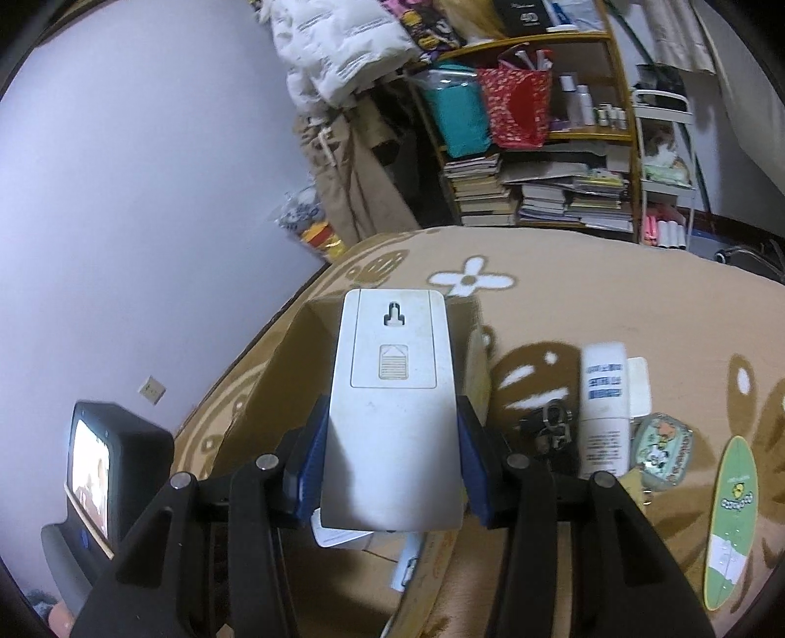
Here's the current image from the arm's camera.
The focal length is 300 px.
The grey remote at pixel column 392, row 407 is roughly 5 centimetres across.
